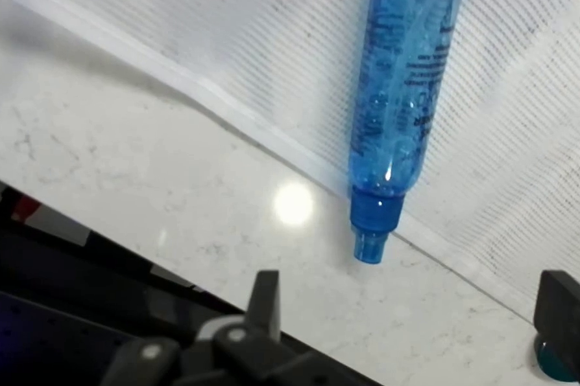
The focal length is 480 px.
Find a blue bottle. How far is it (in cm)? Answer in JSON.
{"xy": [409, 24], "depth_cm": 16.1}
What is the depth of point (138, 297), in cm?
36.6
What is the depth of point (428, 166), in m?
0.223
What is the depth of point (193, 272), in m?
0.241
